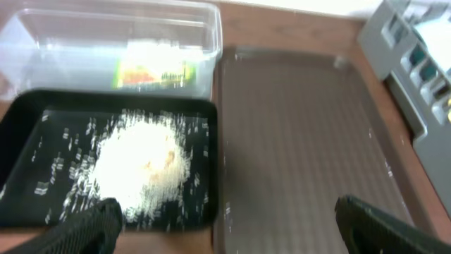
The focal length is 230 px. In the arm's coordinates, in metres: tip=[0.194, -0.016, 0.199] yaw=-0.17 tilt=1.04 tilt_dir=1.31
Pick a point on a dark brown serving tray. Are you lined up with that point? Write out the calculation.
Dark brown serving tray: pixel (309, 154)
Going straight down, the gripper lands at: (199, 252)
Error right in the picture ≈ 0.163 m
Error up in the picture ≈ 0.139 m
Picture right, in the arm's axes = (cos(yaw), sin(yaw)) = (cos(-0.17), sin(-0.17)) = (0.986, -0.169)
Picture up, in the arm's axes = (-sin(yaw), cos(yaw)) = (0.169, 0.986)
Move = error right × picture right + error up × picture up = 0.163 × (0.986, -0.169) + 0.139 × (0.169, 0.986) = (0.184, 0.110) m
Target = tip + move = (0.194, -0.016) + (0.184, 0.110) = (0.378, 0.094) m
Length of the move = √(0.184² + 0.110²) = 0.214 m
Lined up (within 0.02 m)? 0.214 ≥ 0.02, so no
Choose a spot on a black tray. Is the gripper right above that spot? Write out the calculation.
Black tray: pixel (69, 106)
Going straight down, the gripper lands at: (199, 252)
Error right in the picture ≈ -0.208 m
Error up in the picture ≈ 0.187 m
Picture right, in the arm's axes = (cos(yaw), sin(yaw)) = (cos(-0.17), sin(-0.17)) = (0.986, -0.169)
Picture up, in the arm's axes = (-sin(yaw), cos(yaw)) = (0.169, 0.986)
Move = error right × picture right + error up × picture up = -0.208 × (0.986, -0.169) + 0.187 × (0.169, 0.986) = (-0.173, 0.220) m
Target = tip + move = (0.194, -0.016) + (-0.173, 0.220) = (0.021, 0.204) m
Length of the move = √((-0.173)² + 0.220²) = 0.280 m
Lined up (within 0.02 m)? 0.280 ≥ 0.02, so no
